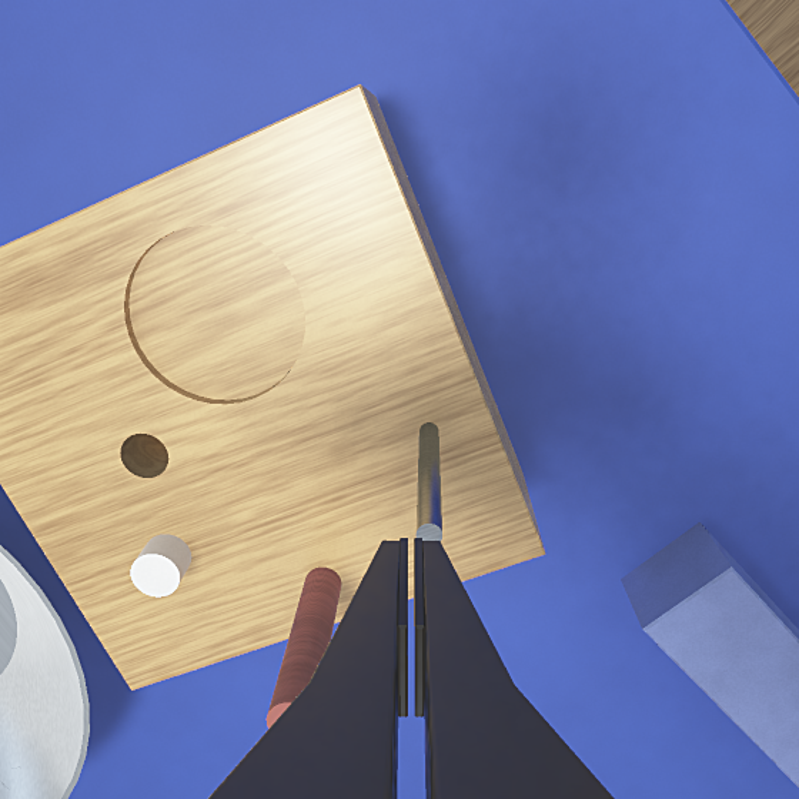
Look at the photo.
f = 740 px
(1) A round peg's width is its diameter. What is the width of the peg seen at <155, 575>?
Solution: 1.4 cm.
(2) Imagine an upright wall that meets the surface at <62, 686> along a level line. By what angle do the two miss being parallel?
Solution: 47°.
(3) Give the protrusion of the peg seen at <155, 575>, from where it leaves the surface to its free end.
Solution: 1.1 cm.
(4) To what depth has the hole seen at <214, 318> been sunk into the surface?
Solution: 0.4 cm.
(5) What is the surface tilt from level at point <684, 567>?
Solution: 90°.
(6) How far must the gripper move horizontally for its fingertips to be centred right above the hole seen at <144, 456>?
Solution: 8.0 cm.
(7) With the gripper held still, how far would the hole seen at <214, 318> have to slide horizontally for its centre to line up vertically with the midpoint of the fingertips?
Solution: 5.6 cm.
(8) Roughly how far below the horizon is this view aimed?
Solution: 71°.
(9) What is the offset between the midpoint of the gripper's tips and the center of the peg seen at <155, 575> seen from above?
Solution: 9.1 cm.
